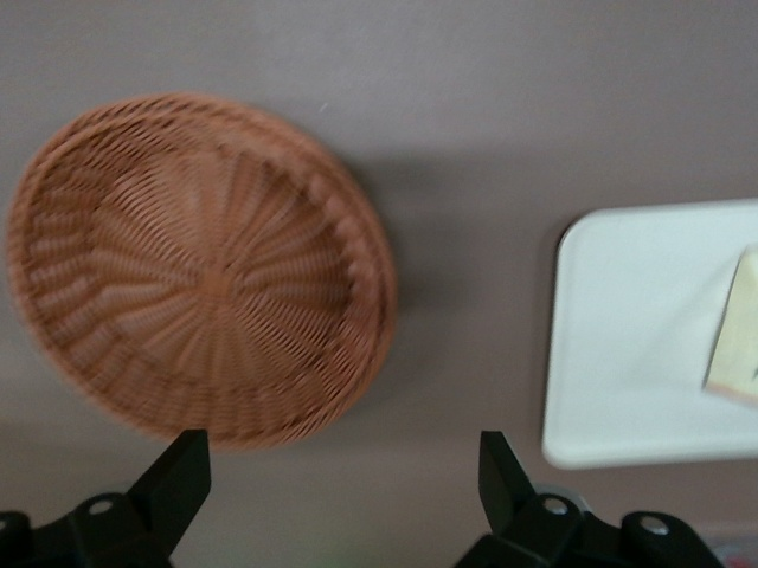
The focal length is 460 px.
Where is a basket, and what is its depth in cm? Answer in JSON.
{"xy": [196, 272], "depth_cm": 38.7}
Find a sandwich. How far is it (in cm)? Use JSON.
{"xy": [737, 343], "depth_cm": 42.9}
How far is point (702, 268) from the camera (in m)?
0.400
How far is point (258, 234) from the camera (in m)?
0.372
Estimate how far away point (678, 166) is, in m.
0.367
